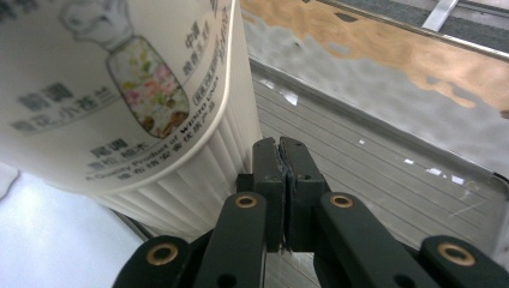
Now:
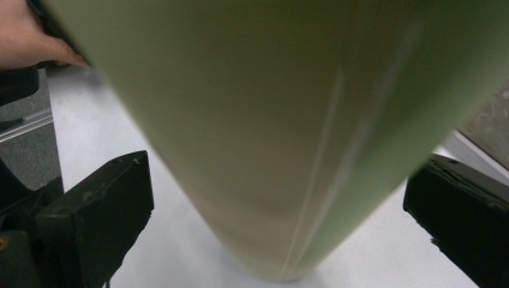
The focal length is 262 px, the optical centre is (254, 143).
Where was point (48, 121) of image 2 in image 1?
out of view
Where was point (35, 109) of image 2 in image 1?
out of view
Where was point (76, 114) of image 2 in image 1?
out of view
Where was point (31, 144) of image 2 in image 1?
out of view
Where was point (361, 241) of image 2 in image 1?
out of view
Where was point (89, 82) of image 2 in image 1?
out of view
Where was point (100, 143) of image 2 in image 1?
out of view
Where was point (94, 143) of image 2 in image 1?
out of view
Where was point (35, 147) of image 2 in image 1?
out of view
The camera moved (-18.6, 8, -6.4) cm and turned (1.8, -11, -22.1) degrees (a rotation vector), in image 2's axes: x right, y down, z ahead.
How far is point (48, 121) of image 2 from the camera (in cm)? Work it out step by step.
Same point in image 1: out of view, so can't triangulate
Depth by eye ≈ 130.3 cm
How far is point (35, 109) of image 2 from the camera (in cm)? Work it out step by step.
Same point in image 1: out of view, so can't triangulate
Depth by eye ≈ 137.1 cm
